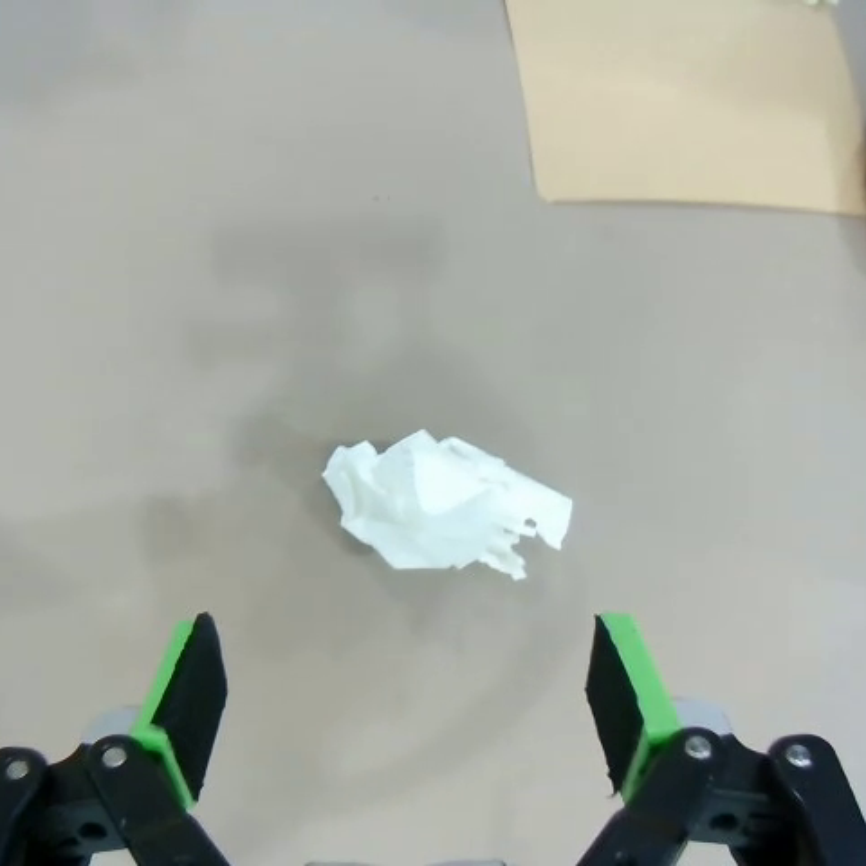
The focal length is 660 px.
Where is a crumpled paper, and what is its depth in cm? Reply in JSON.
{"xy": [451, 504], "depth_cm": 20.5}
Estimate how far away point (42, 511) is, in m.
0.225
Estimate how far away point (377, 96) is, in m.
0.230
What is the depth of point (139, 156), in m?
0.217
